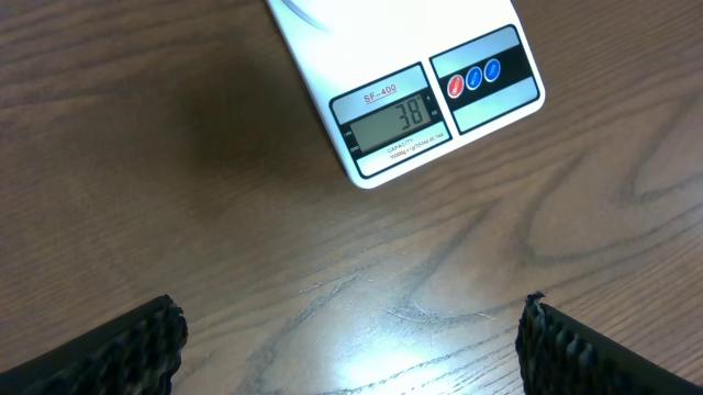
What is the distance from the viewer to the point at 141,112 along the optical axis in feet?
0.76

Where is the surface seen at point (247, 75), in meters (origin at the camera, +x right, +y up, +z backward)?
(-0.072, 0.083, -0.240)

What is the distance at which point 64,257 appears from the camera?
0.22 m

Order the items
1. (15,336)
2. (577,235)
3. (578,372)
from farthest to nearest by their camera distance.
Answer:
(577,235) → (15,336) → (578,372)

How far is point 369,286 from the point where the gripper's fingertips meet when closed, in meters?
0.15

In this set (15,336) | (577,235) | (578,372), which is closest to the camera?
(578,372)

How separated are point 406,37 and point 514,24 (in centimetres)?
7.8

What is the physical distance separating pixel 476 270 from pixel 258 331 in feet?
0.50

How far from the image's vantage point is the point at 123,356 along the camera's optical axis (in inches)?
2.93

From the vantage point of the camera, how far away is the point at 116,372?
0.240 ft

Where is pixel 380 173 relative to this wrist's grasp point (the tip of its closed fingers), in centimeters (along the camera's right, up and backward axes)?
(1.8, 4.9, -13.6)

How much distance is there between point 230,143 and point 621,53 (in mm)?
303

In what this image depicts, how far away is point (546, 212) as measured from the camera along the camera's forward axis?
26.0 centimetres

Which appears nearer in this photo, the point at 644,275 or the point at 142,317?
the point at 142,317

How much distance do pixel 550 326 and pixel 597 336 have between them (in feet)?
0.04

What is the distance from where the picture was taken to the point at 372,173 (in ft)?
0.76

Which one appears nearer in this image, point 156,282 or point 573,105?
point 156,282

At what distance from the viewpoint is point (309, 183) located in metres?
0.24

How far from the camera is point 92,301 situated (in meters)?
0.22

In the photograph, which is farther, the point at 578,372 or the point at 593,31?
the point at 593,31

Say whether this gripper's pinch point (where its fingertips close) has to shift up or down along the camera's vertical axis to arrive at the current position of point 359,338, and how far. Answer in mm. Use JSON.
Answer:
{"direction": "down", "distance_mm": 60}

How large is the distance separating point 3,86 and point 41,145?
43 millimetres

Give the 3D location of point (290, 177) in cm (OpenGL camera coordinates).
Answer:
(-4.3, 1.4, -23.9)

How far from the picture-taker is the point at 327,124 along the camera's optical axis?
225mm

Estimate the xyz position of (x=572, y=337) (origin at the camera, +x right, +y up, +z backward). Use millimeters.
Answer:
(47, -30, -77)

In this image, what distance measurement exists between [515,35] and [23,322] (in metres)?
0.36

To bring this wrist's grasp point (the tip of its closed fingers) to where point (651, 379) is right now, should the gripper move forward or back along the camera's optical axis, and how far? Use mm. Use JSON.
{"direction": "back", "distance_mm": 36}
